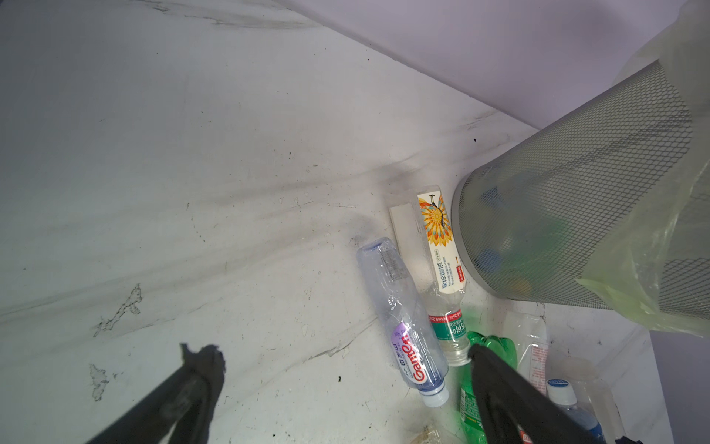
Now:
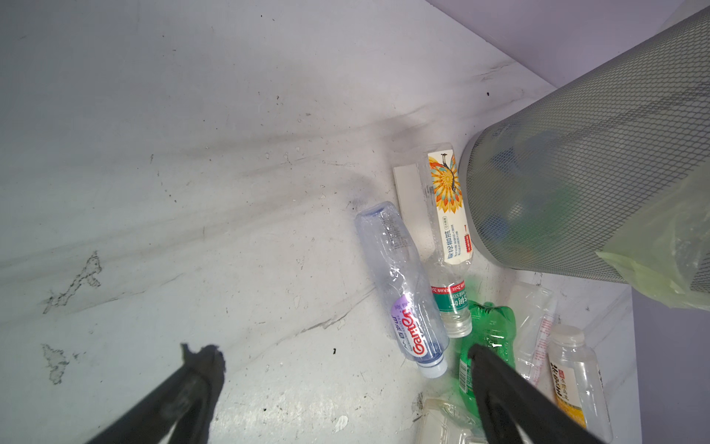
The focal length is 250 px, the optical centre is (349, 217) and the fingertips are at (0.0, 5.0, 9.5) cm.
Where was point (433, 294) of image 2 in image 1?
[432, 322]
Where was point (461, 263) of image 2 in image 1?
[455, 292]
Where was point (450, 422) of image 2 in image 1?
out of view
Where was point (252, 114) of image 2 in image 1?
[269, 167]
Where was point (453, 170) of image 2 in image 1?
[441, 208]
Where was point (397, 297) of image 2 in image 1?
[396, 324]
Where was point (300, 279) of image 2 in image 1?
[308, 309]
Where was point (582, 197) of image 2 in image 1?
[561, 229]
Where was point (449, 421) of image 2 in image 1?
out of view
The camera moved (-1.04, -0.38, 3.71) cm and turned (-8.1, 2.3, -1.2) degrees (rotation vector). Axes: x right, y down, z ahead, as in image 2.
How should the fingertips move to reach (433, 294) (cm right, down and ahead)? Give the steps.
In image 1: (432, 322)
Lens distortion: small
Without the rotation = (432, 322) rotated by (8.1, -2.3, 1.2) degrees = (416, 283)
Shift in x = 416 - 433 = -17 px
Pixels from centre = 416 - 349 = 67 px
Depth = (focal length * move right - pixels from centre * move ahead) / shift = (250 * (-1.04) - 67 * 3.71) / (-17) = (-260 - 248.57) / (-17) = -508.57 / (-17) = 29.9 cm
Right of the camera: about 10.1 cm
Down from the camera: about 8.6 cm
Offset = (right, down, depth) - fingertips = (10.1, 8.6, 29.9) - (0.0, 5.0, 9.5) = (10.1, 3.6, 20.4) cm
Would the fingertips close on that exact spot? no
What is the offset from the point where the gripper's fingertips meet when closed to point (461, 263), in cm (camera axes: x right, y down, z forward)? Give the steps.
In image 1: (455, 292)
Lens distortion: small
Without the rotation = (455, 292) rotated by (8.1, -2.3, 1.2) degrees = (439, 256)
Shift in x = 439 - 461 = -22 px
Pixels from centre = 439 - 349 = 90 px
Depth = (focal length * move right - pixels from centre * move ahead) / shift = (250 * (-1.04) - 90 * 3.71) / (-22) = (-260 - 333.9) / (-22) = -593.9 / (-22) = 27.0 cm
Right of the camera: about 12.1 cm
Down from the camera: about 4.6 cm
Offset = (right, down, depth) - fingertips = (12.1, 4.6, 27.0) - (0.0, 5.0, 9.5) = (12.1, -0.4, 17.5) cm
Would the fingertips close on that exact spot? no
